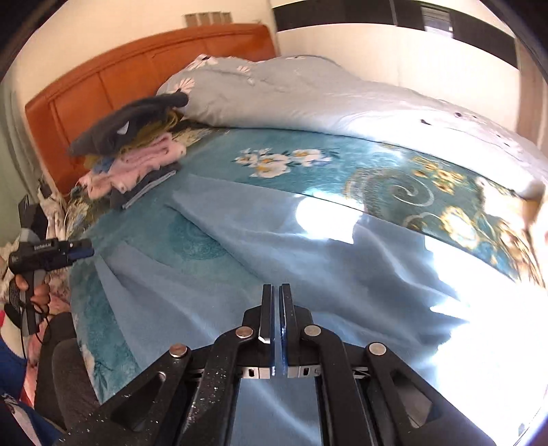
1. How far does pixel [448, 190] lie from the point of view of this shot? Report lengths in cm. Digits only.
26.3
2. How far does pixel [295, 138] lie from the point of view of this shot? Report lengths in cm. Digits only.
49.2
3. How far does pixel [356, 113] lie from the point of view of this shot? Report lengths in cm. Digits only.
42.5
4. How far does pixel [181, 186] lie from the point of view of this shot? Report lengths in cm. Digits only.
42.0
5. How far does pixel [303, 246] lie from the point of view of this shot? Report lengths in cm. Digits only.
24.1
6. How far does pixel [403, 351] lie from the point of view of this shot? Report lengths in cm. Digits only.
13.3
